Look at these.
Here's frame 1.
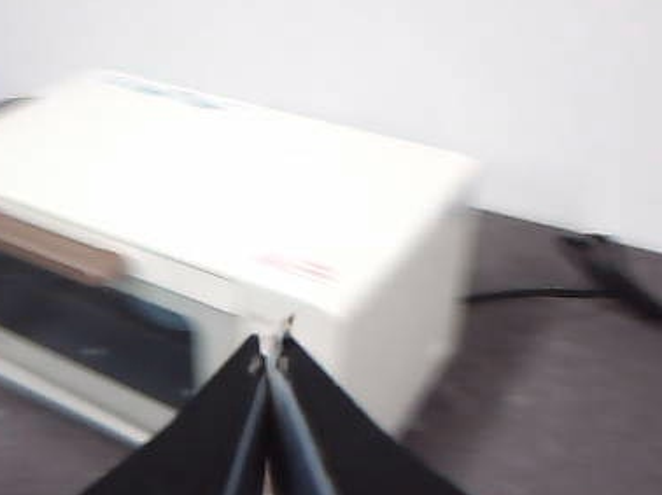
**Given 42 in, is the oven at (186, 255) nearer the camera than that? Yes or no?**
yes

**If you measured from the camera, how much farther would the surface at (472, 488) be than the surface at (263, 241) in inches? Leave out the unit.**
4.8

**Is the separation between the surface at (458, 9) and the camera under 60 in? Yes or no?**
yes

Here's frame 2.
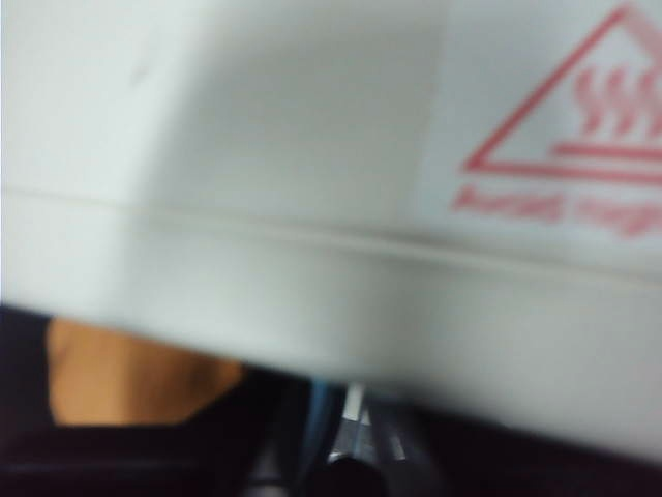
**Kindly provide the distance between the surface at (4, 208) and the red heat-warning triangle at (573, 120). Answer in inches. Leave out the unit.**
7.0

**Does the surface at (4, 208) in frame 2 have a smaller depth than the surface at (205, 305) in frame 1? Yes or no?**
yes

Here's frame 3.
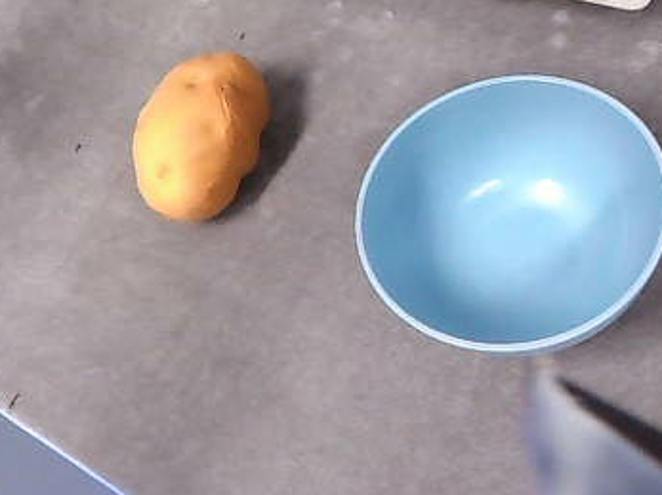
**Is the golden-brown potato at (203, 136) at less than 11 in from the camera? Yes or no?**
no

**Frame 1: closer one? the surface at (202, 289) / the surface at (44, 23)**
surface at (202, 289)

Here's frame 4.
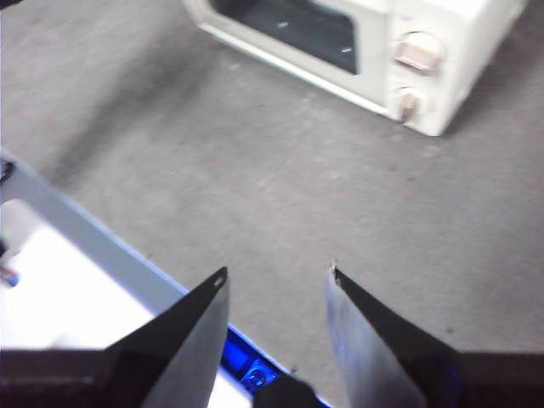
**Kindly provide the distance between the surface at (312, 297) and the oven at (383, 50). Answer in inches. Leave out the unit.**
10.3

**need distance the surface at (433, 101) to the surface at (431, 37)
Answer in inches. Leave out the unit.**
3.2

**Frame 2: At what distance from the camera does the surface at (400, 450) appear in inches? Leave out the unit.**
4.1

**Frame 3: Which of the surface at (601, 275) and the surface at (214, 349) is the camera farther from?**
surface at (214, 349)

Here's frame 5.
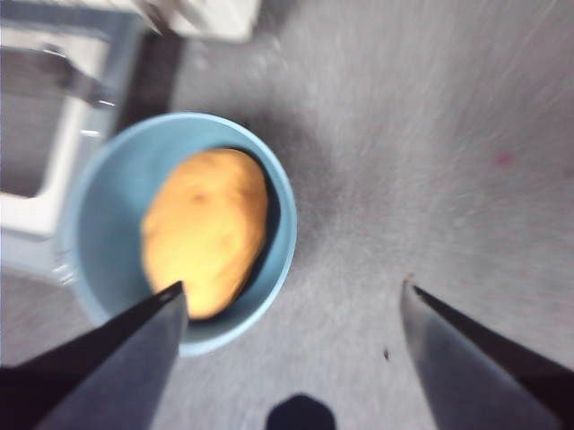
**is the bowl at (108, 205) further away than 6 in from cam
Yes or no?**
yes

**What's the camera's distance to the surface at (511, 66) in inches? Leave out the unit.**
9.7

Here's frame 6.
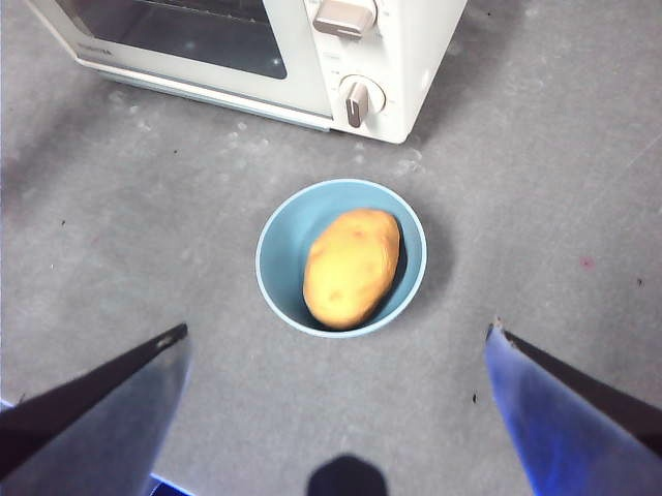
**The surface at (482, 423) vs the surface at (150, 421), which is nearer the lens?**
surface at (150, 421)

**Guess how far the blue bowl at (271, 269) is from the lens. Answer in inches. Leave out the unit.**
13.5

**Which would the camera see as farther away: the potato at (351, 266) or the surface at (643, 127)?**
surface at (643, 127)

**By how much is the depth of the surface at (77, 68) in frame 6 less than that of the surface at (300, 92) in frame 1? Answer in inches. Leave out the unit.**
13.8

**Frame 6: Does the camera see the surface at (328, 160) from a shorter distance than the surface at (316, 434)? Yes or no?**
no

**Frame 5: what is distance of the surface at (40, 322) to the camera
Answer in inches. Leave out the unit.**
10.8

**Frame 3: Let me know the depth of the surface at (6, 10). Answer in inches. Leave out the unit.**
23.7

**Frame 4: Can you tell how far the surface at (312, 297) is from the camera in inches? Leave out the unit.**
16.6

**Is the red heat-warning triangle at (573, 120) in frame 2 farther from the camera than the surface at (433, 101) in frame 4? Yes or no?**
no

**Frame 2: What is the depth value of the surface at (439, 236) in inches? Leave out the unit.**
4.0

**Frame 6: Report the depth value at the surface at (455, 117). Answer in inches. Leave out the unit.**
16.8

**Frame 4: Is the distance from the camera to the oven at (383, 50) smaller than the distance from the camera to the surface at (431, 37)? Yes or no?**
no

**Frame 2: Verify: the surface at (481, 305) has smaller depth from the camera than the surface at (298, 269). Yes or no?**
yes

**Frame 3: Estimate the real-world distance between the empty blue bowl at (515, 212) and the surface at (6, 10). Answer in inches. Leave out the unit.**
16.1

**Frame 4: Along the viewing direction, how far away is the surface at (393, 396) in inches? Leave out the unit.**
3.0

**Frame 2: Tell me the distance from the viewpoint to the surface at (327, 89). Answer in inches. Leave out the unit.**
4.6

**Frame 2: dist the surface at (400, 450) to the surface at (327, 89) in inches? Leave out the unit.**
3.4

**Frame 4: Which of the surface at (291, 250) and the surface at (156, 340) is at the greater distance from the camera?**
surface at (291, 250)

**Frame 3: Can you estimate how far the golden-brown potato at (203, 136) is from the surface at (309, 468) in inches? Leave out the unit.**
6.6

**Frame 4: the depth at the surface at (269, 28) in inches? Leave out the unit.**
17.9

